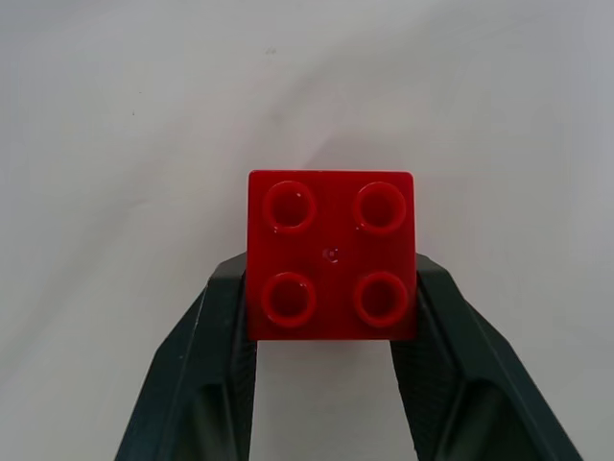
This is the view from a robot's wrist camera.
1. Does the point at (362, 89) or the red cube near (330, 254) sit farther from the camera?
The point at (362, 89)
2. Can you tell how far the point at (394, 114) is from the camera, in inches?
4.9 inches
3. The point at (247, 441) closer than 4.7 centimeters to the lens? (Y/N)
N
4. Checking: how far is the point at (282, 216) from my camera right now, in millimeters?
75 millimeters
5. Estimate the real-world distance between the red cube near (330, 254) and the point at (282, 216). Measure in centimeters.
1.2 centimeters
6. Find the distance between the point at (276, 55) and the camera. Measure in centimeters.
13.3 centimeters
